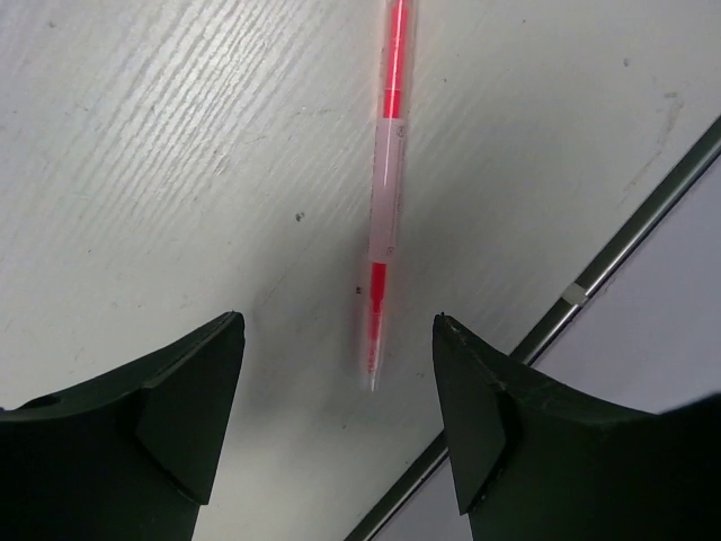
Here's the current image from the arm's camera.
For alignment with the thin pink stick at (386,186), is a rightward move of the end effector required?
yes
